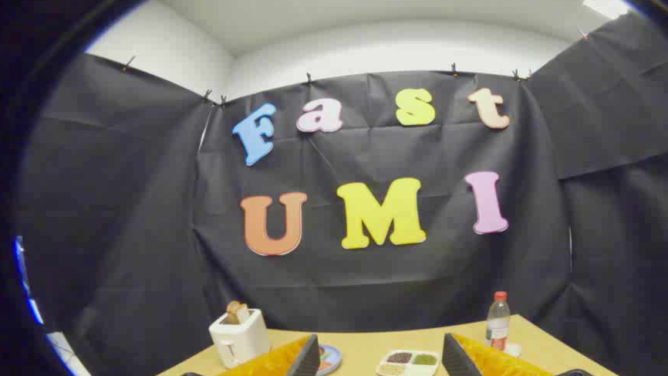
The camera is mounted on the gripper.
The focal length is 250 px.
Which has the larger distance to the camera, the surface at (247, 110) or the surface at (483, 255)?
Answer:
The surface at (247, 110).
Is the surface at (494, 63) or is the surface at (417, 308) the farther one from the camera?
Answer:
The surface at (494, 63).
How far off is the surface at (558, 149) from whoever took this picture?
Answer:
About 82.7 cm.
camera to the surface at (264, 82) distance pls
Answer:
About 137.6 cm.
Could you estimate how far the surface at (411, 62) is from the camera?
Answer:
About 121.2 cm.
In the actual world, the surface at (247, 110) is how far from the surface at (494, 63)?
Answer:
About 147.6 cm.
Measure the straight-line distance from the surface at (417, 308) to the surface at (264, 82).
Answer:
About 162.9 cm.
Compute the norm of the vector from the surface at (411, 62) to the surface at (558, 149).
Answer:
About 95.3 cm.
